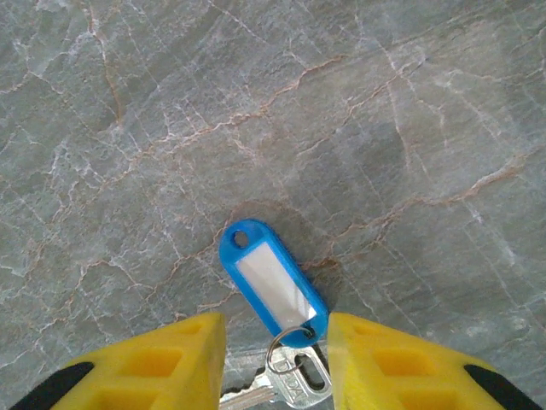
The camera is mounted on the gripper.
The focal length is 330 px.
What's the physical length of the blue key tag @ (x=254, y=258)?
The object referred to as the blue key tag @ (x=254, y=258) is roughly 4.9 cm long.
